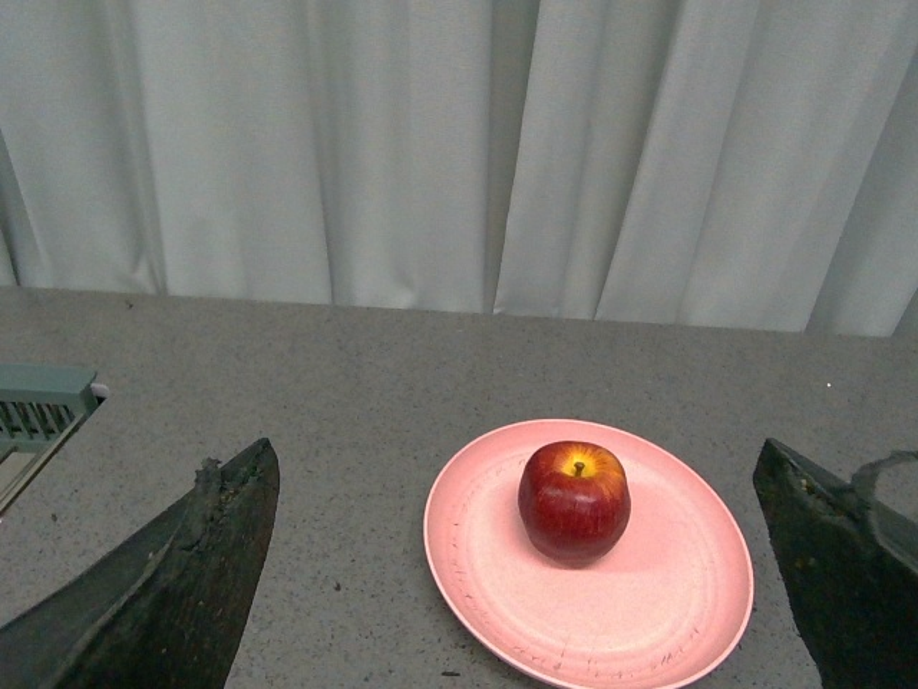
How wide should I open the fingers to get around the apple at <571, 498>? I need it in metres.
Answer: about 0.073 metres
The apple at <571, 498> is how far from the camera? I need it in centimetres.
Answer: about 36.5 centimetres
